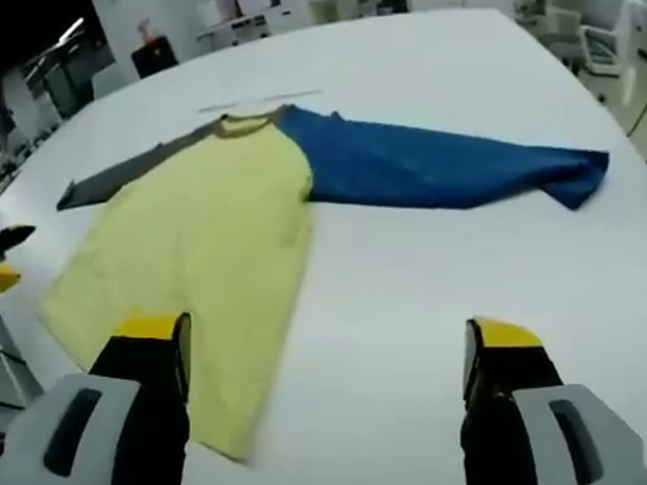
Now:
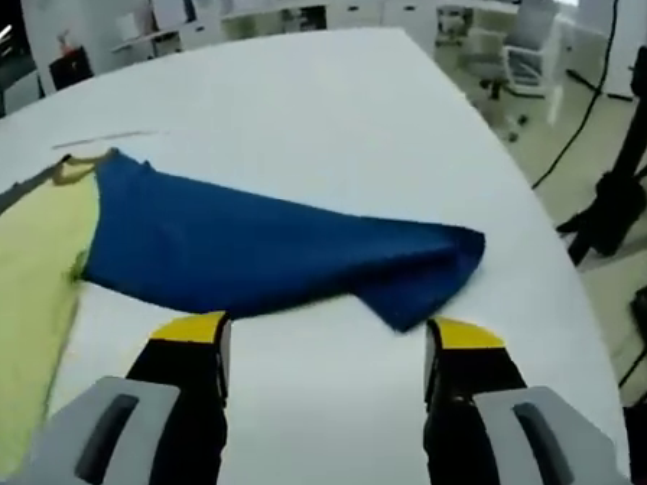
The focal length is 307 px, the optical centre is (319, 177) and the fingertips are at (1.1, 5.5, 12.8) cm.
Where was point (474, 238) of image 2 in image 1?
[601, 156]
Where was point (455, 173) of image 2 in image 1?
[574, 120]
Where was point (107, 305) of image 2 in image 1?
[348, 216]
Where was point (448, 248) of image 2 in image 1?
[584, 163]
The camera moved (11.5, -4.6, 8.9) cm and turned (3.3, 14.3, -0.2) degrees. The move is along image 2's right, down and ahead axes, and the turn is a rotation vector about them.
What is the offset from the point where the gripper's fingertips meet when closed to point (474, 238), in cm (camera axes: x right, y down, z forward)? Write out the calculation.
In image 1: (601, 156)
Lens distortion: too large to triangulate
Depth ≈ 18.7 cm
Right of the camera ≈ 10.5 cm
Down from the camera ≈ 4.1 cm
From the fingertips = (right, down, depth) - fingertips = (10.5, 4.1, 18.7) - (1.1, 5.5, 12.8) = (9.4, -1.4, 5.9) cm
Between the fingers? no
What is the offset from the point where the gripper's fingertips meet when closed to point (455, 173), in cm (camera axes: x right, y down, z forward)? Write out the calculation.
In image 1: (574, 120)
Lens distortion: too large to triangulate
Depth ≈ 25.8 cm
Right of the camera ≈ 12.3 cm
Down from the camera ≈ -0.4 cm
From the fingertips = (right, down, depth) - fingertips = (12.3, -0.4, 25.8) - (1.1, 5.5, 12.8) = (11.2, -5.9, 13.0) cm
Between the fingers? no
